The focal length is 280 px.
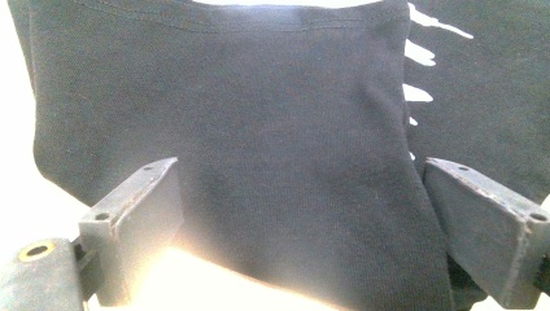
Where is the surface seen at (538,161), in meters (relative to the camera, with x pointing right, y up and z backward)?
(0.085, -0.002, -0.090)

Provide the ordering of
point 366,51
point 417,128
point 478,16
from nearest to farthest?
1. point 417,128
2. point 366,51
3. point 478,16

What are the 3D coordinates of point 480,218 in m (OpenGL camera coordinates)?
(0.051, -0.016, -0.069)

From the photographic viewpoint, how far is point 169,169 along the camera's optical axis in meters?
0.083

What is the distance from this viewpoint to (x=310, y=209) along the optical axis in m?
0.084

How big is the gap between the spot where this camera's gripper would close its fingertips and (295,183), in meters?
0.024

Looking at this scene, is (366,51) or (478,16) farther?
(478,16)

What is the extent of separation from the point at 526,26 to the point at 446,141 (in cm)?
9.9

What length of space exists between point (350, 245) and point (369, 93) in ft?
0.180

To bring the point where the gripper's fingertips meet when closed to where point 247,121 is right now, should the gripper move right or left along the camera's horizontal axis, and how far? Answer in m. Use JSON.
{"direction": "left", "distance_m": 0.019}

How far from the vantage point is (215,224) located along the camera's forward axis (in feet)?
0.271

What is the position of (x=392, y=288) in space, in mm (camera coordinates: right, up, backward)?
(30, -34, -72)

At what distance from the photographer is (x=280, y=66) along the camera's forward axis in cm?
11.7

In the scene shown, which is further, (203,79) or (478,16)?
(478,16)

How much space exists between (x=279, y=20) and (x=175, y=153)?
8.5 centimetres

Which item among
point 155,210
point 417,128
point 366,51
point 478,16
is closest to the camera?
point 155,210

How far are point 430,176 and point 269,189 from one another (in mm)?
49

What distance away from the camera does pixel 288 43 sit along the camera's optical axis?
0.127 metres

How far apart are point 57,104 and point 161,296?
82mm

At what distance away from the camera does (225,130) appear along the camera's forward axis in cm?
9.9

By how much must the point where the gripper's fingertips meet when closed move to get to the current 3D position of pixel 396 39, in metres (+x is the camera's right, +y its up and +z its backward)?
(0.045, 0.058, -0.013)

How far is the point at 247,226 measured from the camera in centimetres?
8.1

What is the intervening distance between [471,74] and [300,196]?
10.5 cm

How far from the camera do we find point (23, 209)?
10.3 cm

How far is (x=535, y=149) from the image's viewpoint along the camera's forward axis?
92mm

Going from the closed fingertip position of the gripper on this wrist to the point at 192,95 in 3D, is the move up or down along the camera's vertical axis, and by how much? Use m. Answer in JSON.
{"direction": "up", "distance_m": 0.029}

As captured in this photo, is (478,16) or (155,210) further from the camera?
(478,16)
